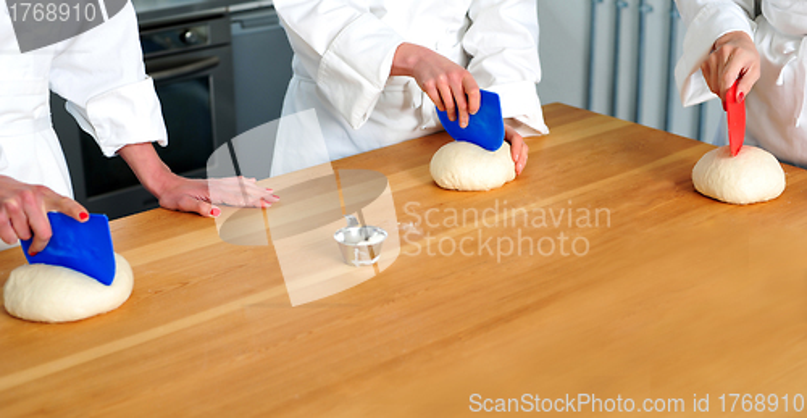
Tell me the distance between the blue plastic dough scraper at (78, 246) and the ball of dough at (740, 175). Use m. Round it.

Around 0.99 m, point to point.

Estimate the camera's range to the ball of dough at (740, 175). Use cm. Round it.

Looks like 155 cm.

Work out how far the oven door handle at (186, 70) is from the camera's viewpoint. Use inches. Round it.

About 115 in.

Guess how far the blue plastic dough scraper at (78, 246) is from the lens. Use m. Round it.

That's 1.35 m.

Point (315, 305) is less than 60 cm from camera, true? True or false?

False.

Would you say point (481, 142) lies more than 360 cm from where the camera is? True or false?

False.

